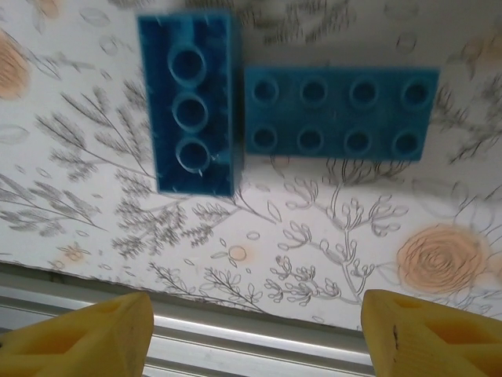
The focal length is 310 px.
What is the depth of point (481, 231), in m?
0.14
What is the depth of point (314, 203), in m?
0.14
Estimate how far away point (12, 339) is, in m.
0.07
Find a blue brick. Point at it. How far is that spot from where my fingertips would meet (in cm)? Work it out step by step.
Where the fingertips would meet: at (257, 305), depth ≈ 9.3 cm
Blue brick: at (190, 49), depth ≈ 10.2 cm
Forward = object depth − fingertip depth = 10.2 − 9.3 = 0.9 cm
Right of the fingertips ≈ -2.2 cm
Down from the fingertips ≈ -8.2 cm
Distance = √(forward² + right² + down²) = √(0.9² + (-2.2)² + (-8.2)²) = 8.5 cm
